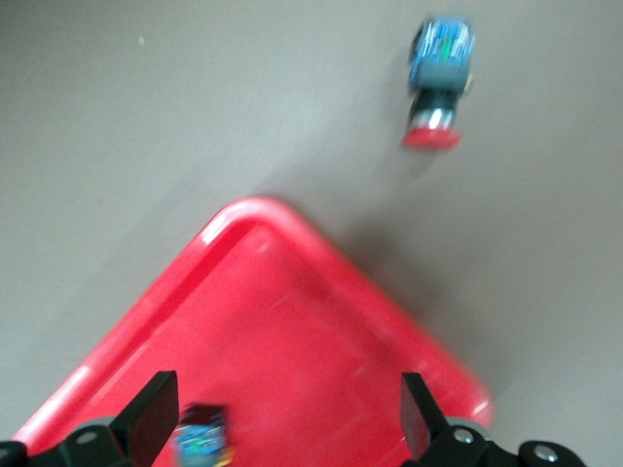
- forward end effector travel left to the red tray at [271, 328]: 13.4 centimeters
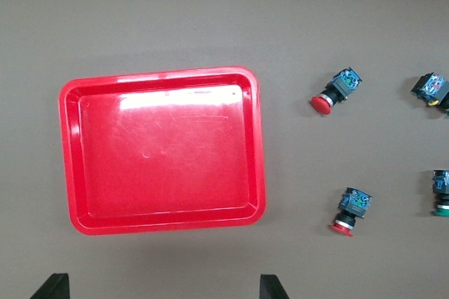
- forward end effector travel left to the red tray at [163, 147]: 40.3 centimeters
